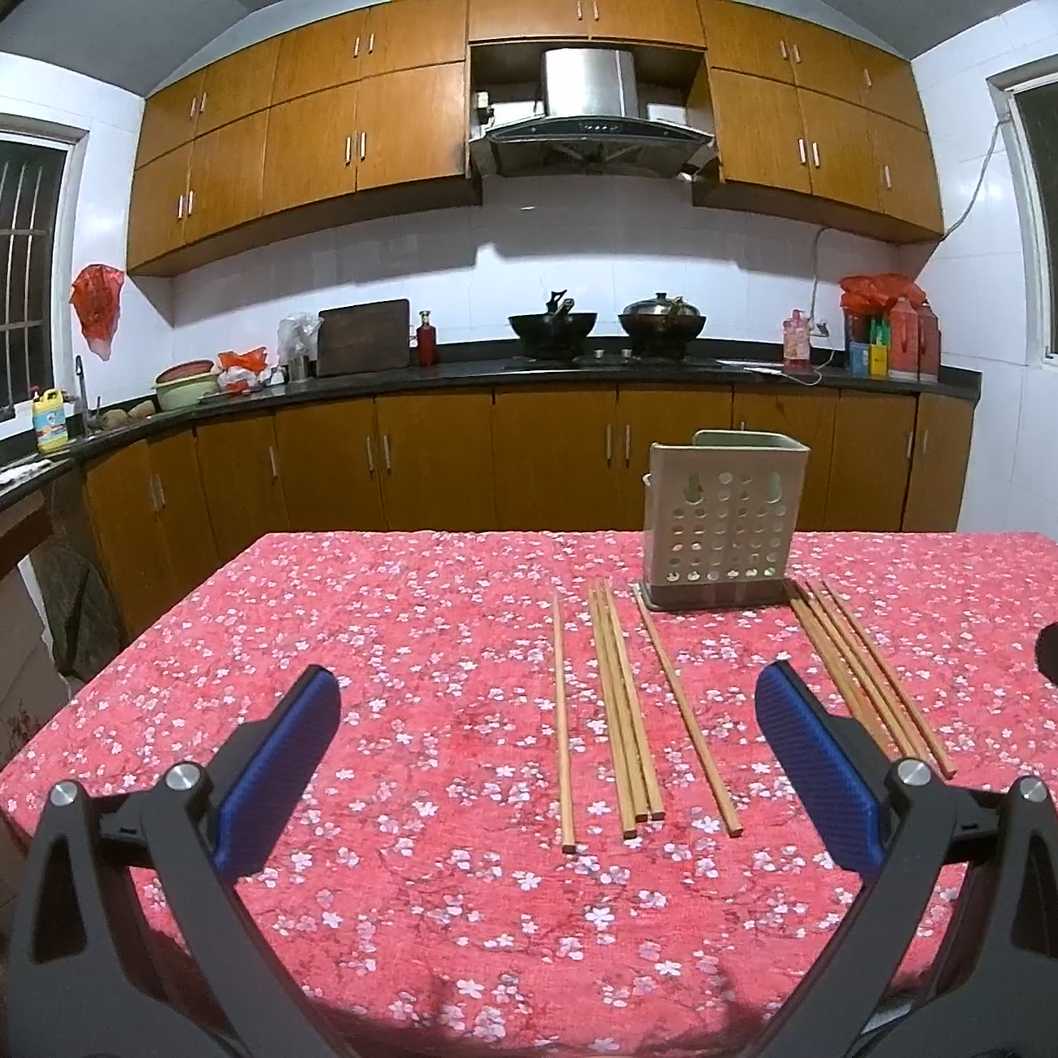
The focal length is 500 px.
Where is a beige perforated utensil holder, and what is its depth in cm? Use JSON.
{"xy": [722, 501], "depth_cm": 37.7}
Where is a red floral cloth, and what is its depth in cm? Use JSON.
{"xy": [419, 894], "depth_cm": 17.5}
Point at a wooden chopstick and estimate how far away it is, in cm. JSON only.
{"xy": [676, 688], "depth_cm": 30.9}
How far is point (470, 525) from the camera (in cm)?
160.7
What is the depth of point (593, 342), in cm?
192.0
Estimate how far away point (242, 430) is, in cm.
146.4
